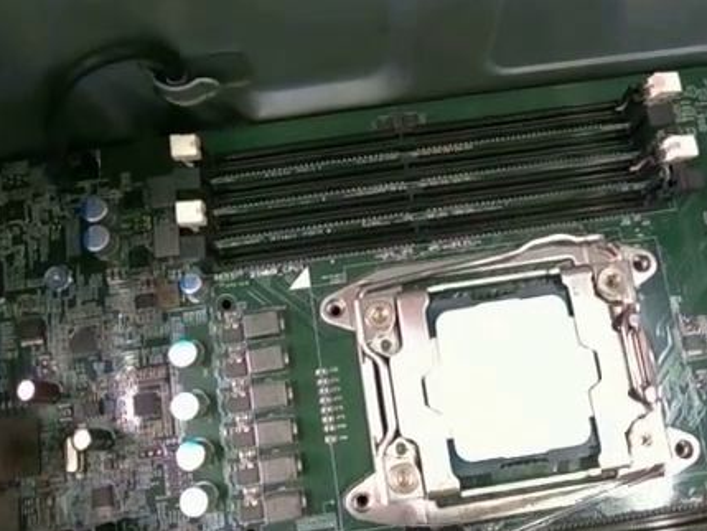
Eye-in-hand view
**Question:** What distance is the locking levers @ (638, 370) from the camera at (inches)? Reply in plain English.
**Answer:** The distance between the lens and the locking levers @ (638, 370) is 7.2 in.

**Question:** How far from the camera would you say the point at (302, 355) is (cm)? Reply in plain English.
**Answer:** The distance from the camera to the point at (302, 355) is 19.3 cm.

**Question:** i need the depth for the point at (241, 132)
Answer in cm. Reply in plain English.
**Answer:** The camera sees the point at (241, 132) at a depth of 21.0 cm.

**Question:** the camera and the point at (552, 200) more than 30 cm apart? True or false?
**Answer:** false

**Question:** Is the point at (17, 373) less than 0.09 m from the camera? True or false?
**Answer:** false

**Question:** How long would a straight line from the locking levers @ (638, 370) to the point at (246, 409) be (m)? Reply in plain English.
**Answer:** The distance of the locking levers @ (638, 370) from the point at (246, 409) is about 0.114 m.

